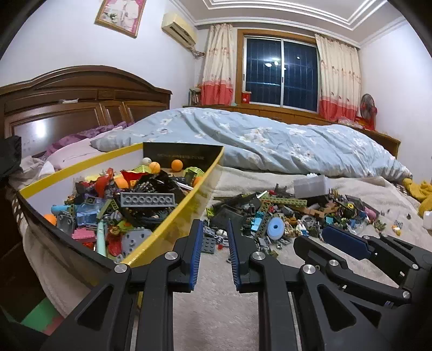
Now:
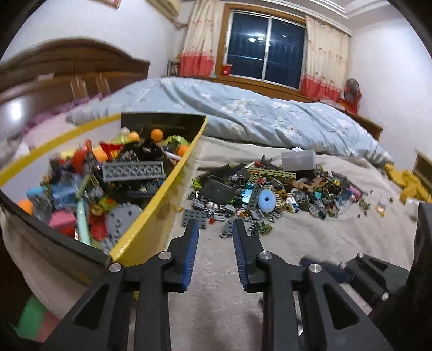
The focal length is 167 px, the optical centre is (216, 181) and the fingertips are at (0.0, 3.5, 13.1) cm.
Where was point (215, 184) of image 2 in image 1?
[227, 212]
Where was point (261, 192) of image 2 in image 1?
[271, 220]
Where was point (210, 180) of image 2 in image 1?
[222, 209]
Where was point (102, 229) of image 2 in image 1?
[118, 247]
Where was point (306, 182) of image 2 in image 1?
[317, 208]
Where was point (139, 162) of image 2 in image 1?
[153, 193]
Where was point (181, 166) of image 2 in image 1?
[193, 195]
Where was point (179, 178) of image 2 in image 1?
[193, 207]
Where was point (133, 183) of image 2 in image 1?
[147, 211]
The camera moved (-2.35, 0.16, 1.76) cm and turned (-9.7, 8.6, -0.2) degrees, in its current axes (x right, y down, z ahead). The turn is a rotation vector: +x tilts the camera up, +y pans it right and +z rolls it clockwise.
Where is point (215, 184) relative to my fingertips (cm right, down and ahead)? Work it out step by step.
Match in image 1: (227, 212)
Lens distortion: small
Corrected for the turn = (227, 212) rotated by (9.7, -8.6, 0.2) degrees = (202, 183)
Shift in x = 202 - 215 = -13 px
Pixels from centre = 202 - 216 = -14 px
Depth = (focal length × move right - pixels from centre × move ahead) / shift = (167 × (-2.35) - (-14) × 1.76) / (-13) = (-392.45 - (-24.64)) / (-13) = -367.81 / (-13) = 28.3 cm
Right of the camera = (x - centre x) × depth / focal length = (215 - 216) × 28.3 / 167 = -0.2 cm
Down from the camera = (y - centre y) × depth / focal length = (184 - 181) × 28.3 / 167 = 0.5 cm
From the fingertips = (right, down, depth) - fingertips = (-0.2, 0.5, 28.3) - (0.0, 3.5, 13.1) = (-0.2, -3.0, 15.2) cm
Between the fingers? no
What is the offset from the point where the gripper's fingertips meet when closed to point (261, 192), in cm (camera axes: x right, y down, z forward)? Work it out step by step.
Match in image 1: (271, 220)
Lens distortion: too large to triangulate
Depth ≈ 27.7 cm
Right of the camera ≈ 7.7 cm
Down from the camera ≈ 1.9 cm
From the fingertips = (right, down, depth) - fingertips = (7.7, 1.9, 27.7) - (0.0, 3.5, 13.1) = (7.7, -1.6, 14.6) cm
Between the fingers? no
